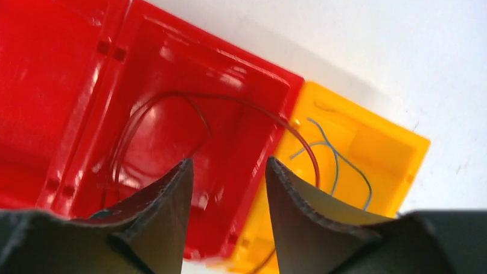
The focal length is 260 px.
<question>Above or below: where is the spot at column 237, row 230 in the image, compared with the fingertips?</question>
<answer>Below</answer>
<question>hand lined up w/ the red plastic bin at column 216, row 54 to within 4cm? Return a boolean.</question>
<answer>True</answer>
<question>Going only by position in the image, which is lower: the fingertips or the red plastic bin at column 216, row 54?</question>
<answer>The fingertips</answer>
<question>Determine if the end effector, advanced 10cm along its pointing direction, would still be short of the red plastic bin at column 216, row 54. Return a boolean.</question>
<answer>False</answer>
